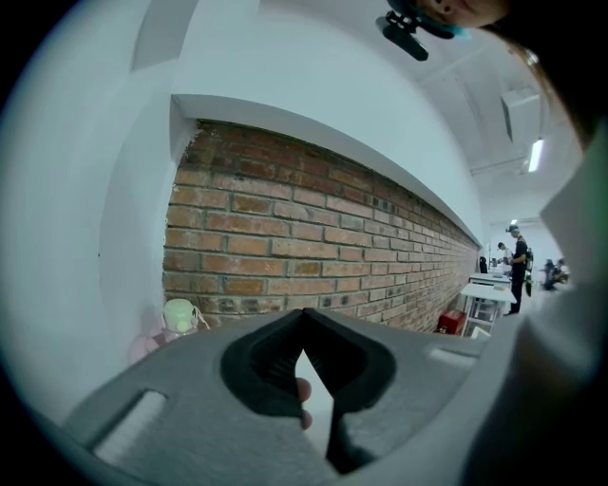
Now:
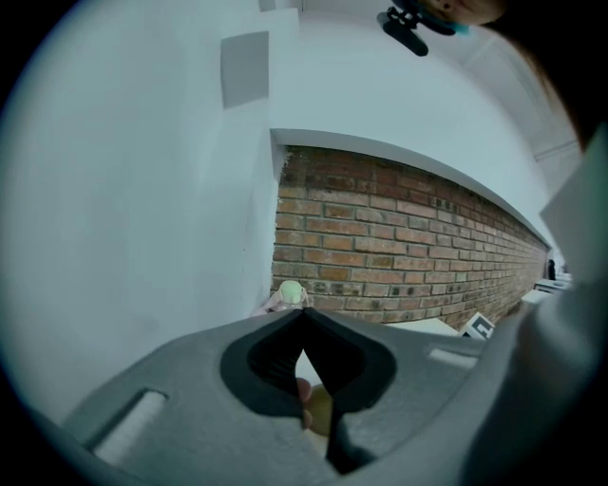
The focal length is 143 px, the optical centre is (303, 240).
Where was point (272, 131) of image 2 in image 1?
[174, 98]
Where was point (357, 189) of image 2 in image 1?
[278, 178]
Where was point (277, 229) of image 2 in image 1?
[169, 226]
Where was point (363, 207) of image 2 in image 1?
[283, 201]
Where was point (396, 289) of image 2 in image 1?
[327, 299]
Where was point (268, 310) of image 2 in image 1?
[155, 339]
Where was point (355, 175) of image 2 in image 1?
[277, 161]
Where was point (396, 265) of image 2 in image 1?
[326, 271]
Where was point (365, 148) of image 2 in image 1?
[289, 127]
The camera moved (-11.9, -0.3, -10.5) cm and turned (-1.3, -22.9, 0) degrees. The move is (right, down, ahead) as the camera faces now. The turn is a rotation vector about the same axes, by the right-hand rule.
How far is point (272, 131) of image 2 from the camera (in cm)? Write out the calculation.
Match in image 1: (174, 98)
Lens distortion: too large to triangulate
Depth by eye ≈ 37.9 cm
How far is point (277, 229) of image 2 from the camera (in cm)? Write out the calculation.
Match in image 1: (169, 226)
Lens distortion: too large to triangulate
Depth by eye ≈ 51.8 cm
